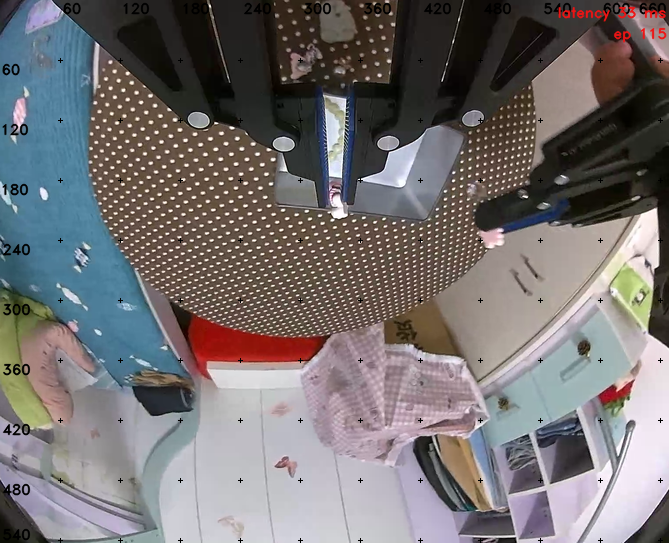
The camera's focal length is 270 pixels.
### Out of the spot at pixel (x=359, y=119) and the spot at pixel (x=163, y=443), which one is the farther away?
the spot at pixel (x=163, y=443)

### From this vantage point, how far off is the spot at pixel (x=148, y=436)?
around 1076 mm

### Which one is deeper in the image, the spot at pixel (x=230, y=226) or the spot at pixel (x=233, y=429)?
the spot at pixel (x=233, y=429)

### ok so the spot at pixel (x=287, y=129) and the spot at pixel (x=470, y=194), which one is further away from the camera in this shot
the spot at pixel (x=470, y=194)

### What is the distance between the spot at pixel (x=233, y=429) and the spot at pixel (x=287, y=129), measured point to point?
around 1663 mm

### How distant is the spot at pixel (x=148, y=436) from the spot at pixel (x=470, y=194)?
around 1830 mm

